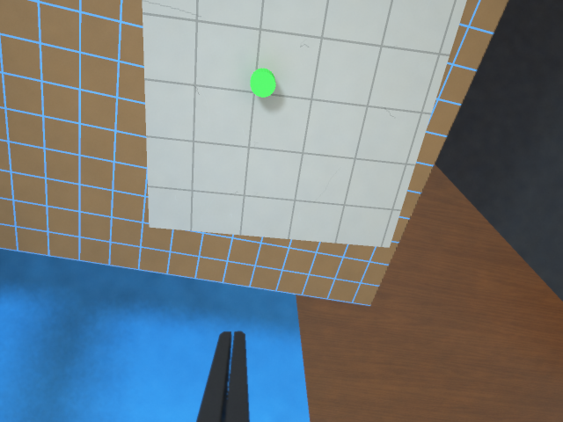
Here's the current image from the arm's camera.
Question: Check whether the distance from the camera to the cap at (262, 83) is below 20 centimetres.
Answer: nope

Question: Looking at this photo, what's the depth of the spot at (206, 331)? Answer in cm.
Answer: 76.7 centimetres

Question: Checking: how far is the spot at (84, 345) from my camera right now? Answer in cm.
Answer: 67.9 centimetres

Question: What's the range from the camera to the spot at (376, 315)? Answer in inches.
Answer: 52.3 inches

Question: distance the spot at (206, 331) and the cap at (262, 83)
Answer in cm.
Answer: 55.6 centimetres

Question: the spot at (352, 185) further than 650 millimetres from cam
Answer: nope

